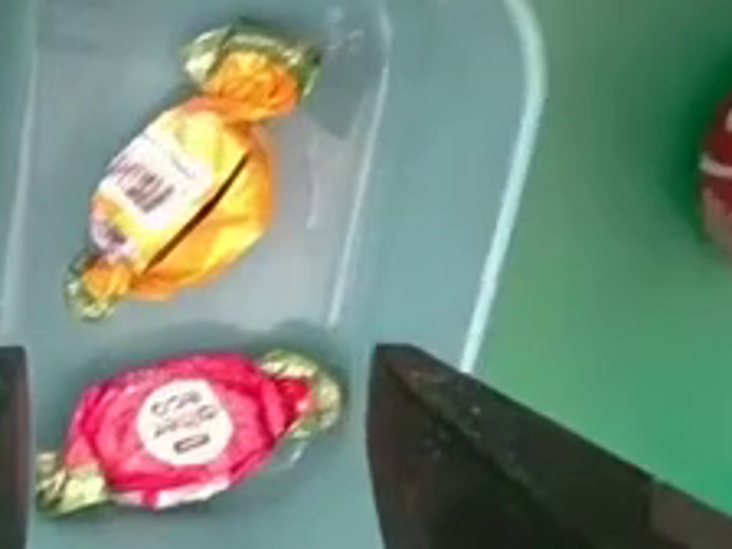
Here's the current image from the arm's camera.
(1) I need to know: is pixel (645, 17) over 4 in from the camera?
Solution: yes
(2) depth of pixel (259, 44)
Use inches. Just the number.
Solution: 8.6
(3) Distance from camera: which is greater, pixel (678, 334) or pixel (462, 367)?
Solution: pixel (678, 334)
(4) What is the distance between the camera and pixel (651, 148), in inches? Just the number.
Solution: 9.7
